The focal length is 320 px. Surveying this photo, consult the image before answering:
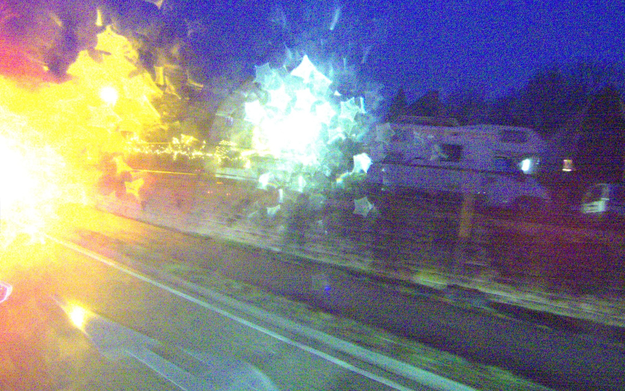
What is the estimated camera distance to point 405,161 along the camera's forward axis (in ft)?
35.7

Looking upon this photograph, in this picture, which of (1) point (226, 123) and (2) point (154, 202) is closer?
(2) point (154, 202)

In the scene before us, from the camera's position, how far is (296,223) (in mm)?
9244

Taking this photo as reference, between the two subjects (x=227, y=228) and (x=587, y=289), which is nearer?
(x=587, y=289)

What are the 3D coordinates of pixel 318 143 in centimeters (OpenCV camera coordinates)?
(12, -172, 949)

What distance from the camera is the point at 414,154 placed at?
426 inches

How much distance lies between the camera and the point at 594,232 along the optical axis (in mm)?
7640

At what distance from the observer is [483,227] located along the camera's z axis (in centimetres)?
819

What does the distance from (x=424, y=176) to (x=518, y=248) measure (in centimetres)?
364

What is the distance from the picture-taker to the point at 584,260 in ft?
25.0

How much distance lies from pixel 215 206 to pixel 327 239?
11.9 feet

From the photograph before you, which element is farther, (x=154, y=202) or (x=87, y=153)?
(x=87, y=153)

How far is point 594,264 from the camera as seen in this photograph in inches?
296

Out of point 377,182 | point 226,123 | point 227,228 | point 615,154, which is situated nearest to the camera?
point 227,228

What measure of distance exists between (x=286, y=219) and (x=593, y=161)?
90.9 feet

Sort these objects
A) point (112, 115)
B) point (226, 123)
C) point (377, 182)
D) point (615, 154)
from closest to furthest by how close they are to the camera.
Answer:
point (377, 182)
point (112, 115)
point (615, 154)
point (226, 123)

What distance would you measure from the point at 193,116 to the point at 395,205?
35698 mm

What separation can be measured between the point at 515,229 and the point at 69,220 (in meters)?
11.8

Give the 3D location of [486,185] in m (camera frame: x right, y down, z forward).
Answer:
(4.51, -0.48, 8.41)

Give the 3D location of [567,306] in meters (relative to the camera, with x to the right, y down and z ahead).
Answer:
(5.93, 2.28, 7.51)

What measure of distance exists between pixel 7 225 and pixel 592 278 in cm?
1310

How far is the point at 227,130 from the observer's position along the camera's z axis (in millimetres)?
34466

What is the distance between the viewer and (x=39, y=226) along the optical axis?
819 cm
